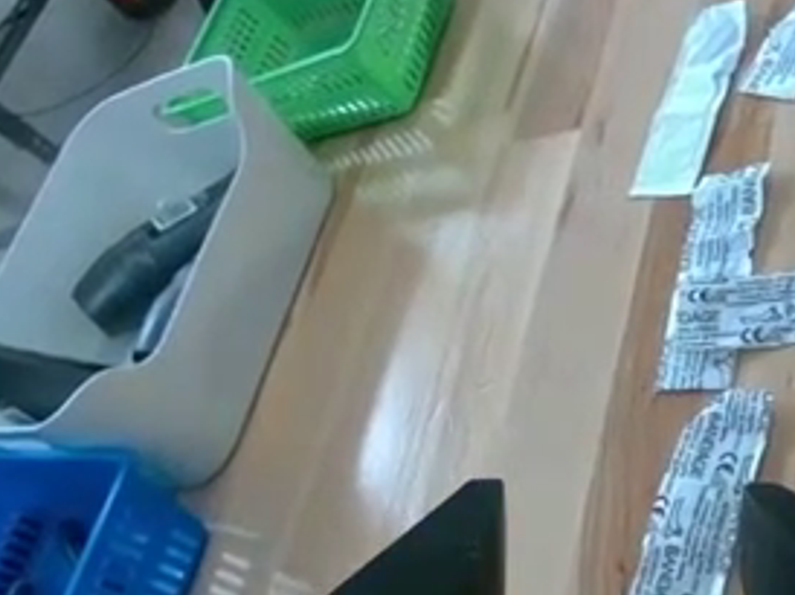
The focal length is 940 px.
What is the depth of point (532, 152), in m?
0.411
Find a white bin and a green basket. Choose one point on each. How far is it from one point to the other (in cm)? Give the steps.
White bin: at (161, 407), depth ~ 39.2 cm
Green basket: at (329, 15), depth ~ 56.1 cm
Difference in the image plane ~ 23.0 cm
Depth difference = 56.1 - 39.2 = 16.9 cm
Total distance = sqrt(difference in the image plane**2 + depth difference**2) = sqrt(23.0**2 + 16.9**2) = 28.5 cm
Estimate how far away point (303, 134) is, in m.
0.510
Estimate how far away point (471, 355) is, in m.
0.371
